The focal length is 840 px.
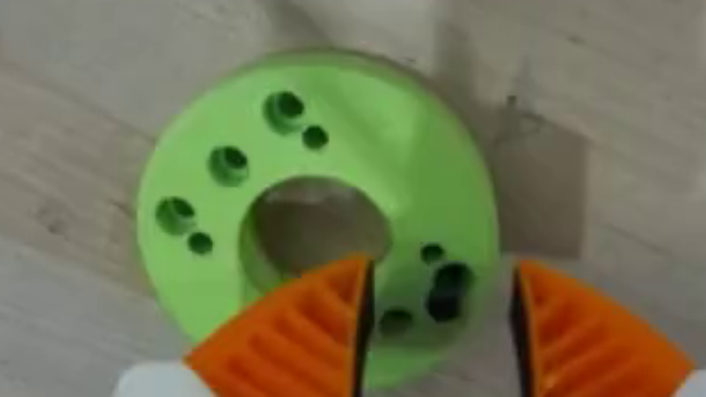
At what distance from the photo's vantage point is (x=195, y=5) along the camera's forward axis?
0.207 m

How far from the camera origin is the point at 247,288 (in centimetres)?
21.2

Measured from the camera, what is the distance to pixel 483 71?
8.07 inches

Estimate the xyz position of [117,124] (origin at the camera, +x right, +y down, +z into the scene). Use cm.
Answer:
(-5.9, -1.9, 22.0)

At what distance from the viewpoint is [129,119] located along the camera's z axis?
219mm

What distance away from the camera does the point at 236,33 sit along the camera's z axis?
0.208 meters

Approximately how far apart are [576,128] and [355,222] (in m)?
0.062

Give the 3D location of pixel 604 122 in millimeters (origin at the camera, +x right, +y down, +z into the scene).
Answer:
(63, -19, 206)

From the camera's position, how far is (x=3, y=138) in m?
0.225

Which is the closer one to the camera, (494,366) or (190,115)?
(190,115)

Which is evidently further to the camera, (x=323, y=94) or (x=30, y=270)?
(x=30, y=270)

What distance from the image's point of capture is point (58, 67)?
0.216 meters

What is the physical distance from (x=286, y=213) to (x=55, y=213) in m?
0.063

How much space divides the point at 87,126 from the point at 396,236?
0.084 metres

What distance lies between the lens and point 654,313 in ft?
0.735

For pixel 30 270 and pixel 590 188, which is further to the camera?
pixel 30 270

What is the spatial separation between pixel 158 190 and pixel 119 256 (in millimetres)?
37

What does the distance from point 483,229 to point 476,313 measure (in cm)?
2.2

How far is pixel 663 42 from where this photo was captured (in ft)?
0.648

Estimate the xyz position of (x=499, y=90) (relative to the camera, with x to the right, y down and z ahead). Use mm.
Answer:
(36, -27, 206)

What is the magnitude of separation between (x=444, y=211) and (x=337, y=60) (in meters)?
0.046
